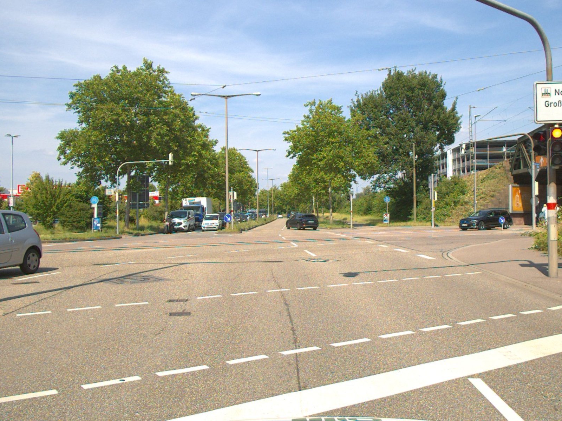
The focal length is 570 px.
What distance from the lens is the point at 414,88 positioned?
63005 mm

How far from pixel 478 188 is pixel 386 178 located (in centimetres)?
1098

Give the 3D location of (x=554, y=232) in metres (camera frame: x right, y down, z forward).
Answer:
(8.16, 0.61, 16.62)

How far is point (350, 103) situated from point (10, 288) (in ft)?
204

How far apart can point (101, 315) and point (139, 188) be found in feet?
137

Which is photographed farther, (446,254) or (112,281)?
(446,254)

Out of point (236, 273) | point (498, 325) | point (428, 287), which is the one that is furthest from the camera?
point (236, 273)

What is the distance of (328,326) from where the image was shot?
7.38 meters

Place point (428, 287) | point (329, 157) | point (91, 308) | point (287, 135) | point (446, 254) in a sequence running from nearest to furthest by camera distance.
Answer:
point (91, 308), point (428, 287), point (446, 254), point (329, 157), point (287, 135)

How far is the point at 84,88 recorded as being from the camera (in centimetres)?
4635

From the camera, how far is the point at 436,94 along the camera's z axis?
65363mm

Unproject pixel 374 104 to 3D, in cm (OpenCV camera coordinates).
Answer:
(1087, -1181, 6567)

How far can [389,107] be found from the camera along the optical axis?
213 feet

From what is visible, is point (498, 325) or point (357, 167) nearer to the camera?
point (498, 325)

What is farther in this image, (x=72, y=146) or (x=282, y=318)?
(x=72, y=146)

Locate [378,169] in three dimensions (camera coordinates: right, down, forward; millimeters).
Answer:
(11003, -4459, 63677)

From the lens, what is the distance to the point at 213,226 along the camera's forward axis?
51.0 meters

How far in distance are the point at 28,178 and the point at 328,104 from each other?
3541cm

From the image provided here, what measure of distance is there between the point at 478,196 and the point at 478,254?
42103mm

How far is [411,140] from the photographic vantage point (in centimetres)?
6198

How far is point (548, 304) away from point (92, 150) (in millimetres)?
40553

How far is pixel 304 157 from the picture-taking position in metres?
59.5

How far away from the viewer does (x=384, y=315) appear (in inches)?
320
